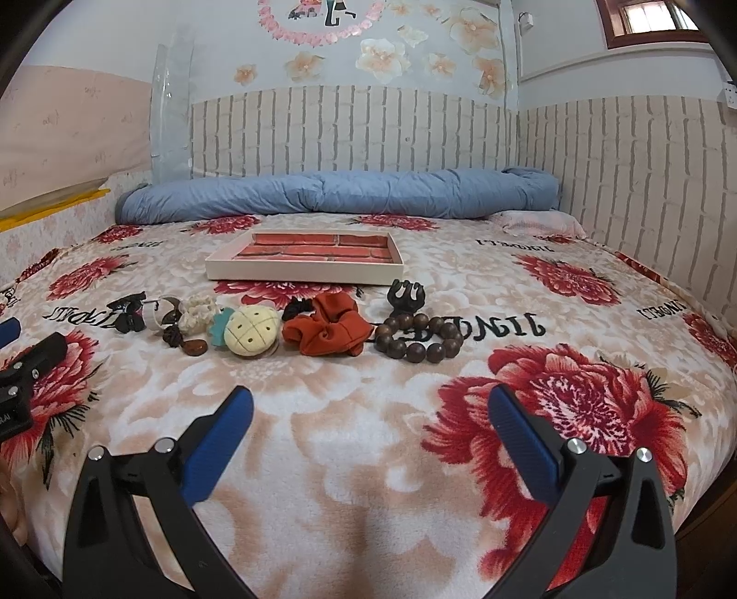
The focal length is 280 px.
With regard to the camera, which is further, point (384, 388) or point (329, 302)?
point (329, 302)

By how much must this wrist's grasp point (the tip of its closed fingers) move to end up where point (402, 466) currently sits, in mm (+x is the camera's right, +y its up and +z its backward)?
(20, -68, -29)

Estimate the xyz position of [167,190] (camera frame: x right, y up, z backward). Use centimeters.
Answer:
(-88.0, 48.5, -93.4)

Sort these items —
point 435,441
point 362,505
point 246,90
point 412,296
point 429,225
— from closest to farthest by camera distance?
point 362,505
point 435,441
point 412,296
point 429,225
point 246,90

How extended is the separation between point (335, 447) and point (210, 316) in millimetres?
217

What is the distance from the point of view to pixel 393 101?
1.189 meters

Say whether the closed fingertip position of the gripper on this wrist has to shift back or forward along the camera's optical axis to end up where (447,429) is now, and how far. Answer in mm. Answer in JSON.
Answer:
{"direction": "forward", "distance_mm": 56}

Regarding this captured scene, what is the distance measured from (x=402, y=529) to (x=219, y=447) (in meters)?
0.111

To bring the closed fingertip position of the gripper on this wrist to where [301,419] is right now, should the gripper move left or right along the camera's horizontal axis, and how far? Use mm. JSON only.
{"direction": "left", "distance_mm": 50}

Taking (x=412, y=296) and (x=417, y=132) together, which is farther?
(x=417, y=132)

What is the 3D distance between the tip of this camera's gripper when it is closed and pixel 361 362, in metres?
0.137

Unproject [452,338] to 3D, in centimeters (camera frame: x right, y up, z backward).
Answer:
(8.8, -3.8, -29.3)

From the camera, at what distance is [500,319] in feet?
1.166

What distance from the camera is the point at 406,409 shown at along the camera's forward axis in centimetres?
20.8

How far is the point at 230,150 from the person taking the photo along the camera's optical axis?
122.4 centimetres

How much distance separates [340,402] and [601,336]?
0.372 metres

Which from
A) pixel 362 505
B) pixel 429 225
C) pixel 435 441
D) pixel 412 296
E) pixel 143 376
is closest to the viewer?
pixel 362 505

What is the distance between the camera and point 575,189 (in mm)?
918

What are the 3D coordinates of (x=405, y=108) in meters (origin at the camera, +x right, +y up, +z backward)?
(0.183, 1.000, -1.211)

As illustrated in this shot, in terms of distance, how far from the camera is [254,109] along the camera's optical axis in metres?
1.138

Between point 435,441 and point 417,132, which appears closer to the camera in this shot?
point 435,441

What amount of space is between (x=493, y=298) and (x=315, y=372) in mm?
304

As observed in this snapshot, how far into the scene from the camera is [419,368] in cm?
25.9

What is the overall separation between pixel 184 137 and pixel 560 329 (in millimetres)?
1802

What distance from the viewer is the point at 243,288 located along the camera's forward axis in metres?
0.418

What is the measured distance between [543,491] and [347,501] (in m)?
0.117

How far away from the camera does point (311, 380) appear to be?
23.0 cm
